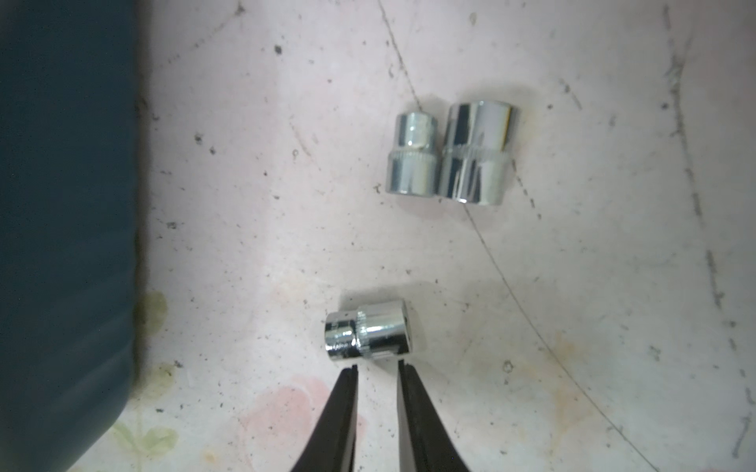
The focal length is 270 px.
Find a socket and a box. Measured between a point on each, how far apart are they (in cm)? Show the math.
Socket: at (367, 335), depth ≈ 9.5 cm
Box: at (61, 205), depth ≈ 7.3 cm
Offset in the image plane ≈ 9.4 cm
Depth offset = 9.5 - 7.3 = 2.2 cm
Total distance = √(offset in the image plane² + depth offset²) = √(9.4² + 2.2²) = 9.7 cm
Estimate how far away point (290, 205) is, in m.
0.10
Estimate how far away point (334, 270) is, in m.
0.10
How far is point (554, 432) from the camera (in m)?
0.11
